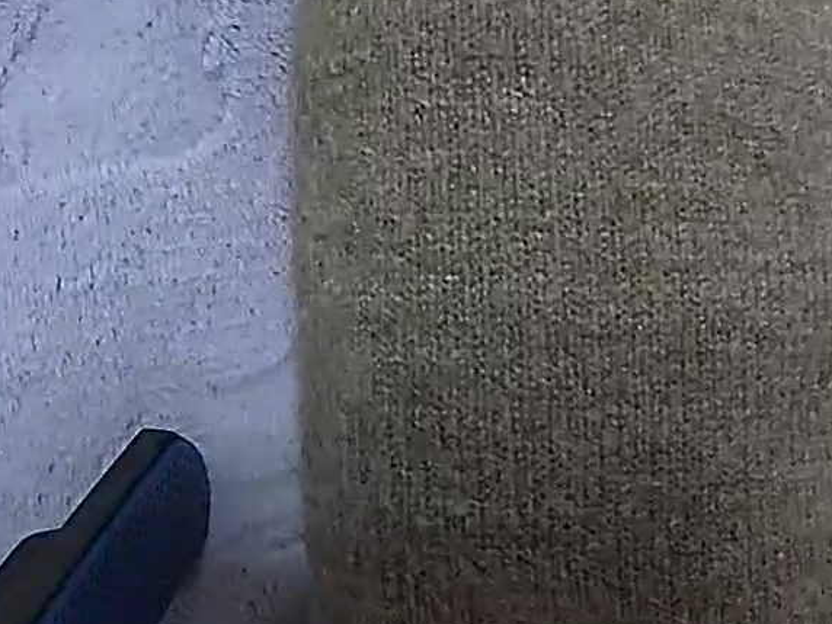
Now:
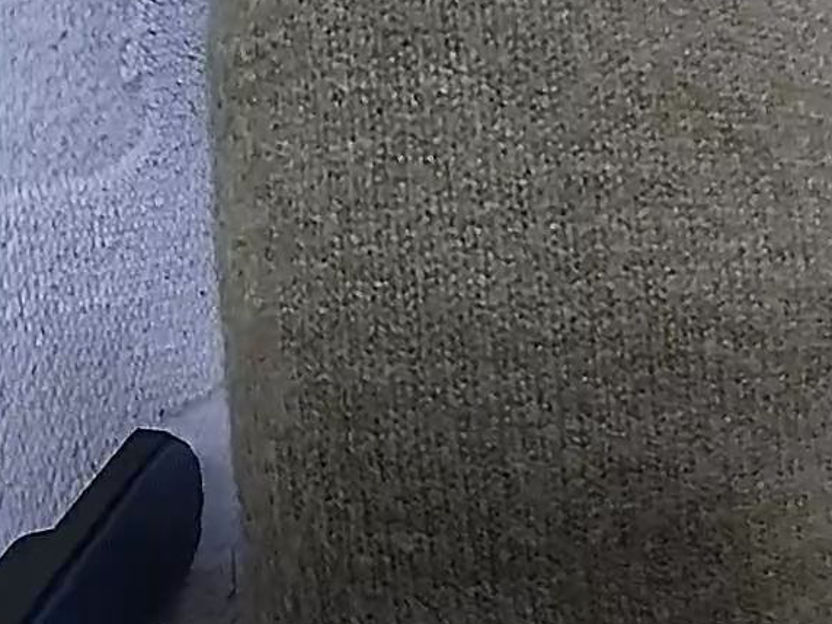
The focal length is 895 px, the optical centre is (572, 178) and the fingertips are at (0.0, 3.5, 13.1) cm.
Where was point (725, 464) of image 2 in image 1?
[743, 452]
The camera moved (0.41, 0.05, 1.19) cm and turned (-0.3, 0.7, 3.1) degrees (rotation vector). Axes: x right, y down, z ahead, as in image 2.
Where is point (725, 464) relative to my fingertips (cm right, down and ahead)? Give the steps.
Match in image 1: (743, 452)
Lens distortion: small
Corrected for the turn = (743, 452) rotated by (0.3, -0.7, -3.1) degrees = (746, 437)
Disparity in y = 437 - 464 = -27 px
Pixels from centre = 437 - 178 = 259 px
Depth = (focal length * move down - pixels from centre * move ahead) / disparity = (895 * 0.05 - 259 * 1.19) / (-27) = (44.75 - 308.21) / (-27) = -263.46 / (-27) = 9.8 cm
Right of the camera ~ 1.7 cm
Down from the camera ~ 3.3 cm
Offset = (right, down, depth) - fingertips = (1.7, 3.3, 9.8) - (0.0, 3.5, 13.1) = (1.7, -0.2, -3.3) cm
Would the fingertips close on that exact spot? maybe
